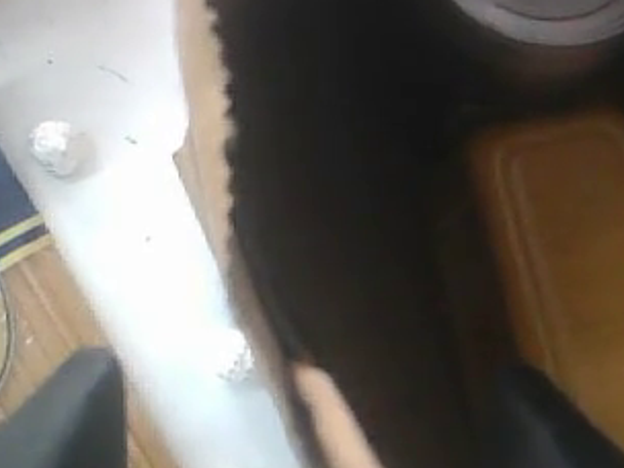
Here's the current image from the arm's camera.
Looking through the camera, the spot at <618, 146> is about 29 centimetres away.
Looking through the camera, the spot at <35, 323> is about 32 centimetres away.
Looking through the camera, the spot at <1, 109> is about 35 centimetres away.
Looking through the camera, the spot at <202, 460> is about 33 centimetres away.
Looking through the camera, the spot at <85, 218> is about 35 centimetres away.
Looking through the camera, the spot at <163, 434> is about 33 centimetres away.
